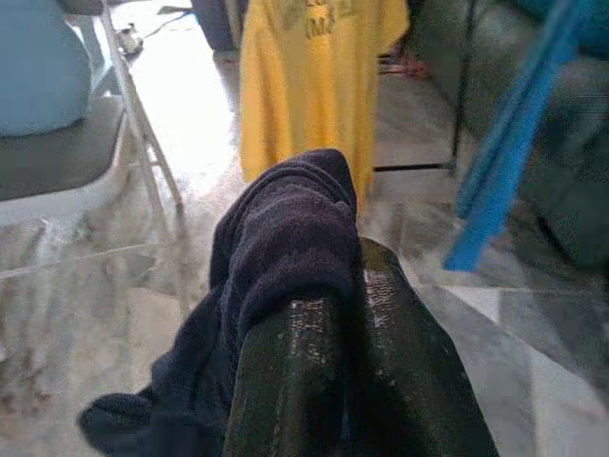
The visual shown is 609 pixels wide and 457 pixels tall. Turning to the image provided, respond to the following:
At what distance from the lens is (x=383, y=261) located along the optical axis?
0.246 ft

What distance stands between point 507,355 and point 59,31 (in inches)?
41.40

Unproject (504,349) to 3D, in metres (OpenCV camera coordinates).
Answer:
(0.423, 0.259, 0.821)

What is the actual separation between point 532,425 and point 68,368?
93.9 centimetres

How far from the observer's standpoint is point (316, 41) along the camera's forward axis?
0.514 meters

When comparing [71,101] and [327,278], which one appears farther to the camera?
[71,101]

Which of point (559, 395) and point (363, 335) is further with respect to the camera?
point (559, 395)

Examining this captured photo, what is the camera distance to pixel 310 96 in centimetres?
55.7

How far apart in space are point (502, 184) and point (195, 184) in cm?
87.4

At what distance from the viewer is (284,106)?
0.510 meters

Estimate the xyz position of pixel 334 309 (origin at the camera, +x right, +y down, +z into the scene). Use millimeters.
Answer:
(4, 13, 62)

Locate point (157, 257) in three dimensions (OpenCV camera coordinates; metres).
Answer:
(-0.389, 0.075, 1.004)

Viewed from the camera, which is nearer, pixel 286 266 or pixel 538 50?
pixel 286 266

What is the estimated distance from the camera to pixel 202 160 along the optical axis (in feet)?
4.204

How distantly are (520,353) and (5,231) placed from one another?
1343mm

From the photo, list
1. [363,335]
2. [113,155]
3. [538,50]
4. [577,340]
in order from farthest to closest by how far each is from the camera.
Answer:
[577,340], [113,155], [538,50], [363,335]

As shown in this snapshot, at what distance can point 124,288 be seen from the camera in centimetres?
94.4

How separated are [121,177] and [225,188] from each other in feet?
1.737

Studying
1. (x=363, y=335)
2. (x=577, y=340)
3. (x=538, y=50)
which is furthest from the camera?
(x=577, y=340)

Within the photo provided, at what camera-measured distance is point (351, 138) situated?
0.668 metres

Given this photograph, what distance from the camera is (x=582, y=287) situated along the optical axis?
91.1 cm

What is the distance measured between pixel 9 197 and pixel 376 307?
0.696 metres

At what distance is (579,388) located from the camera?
0.767 m
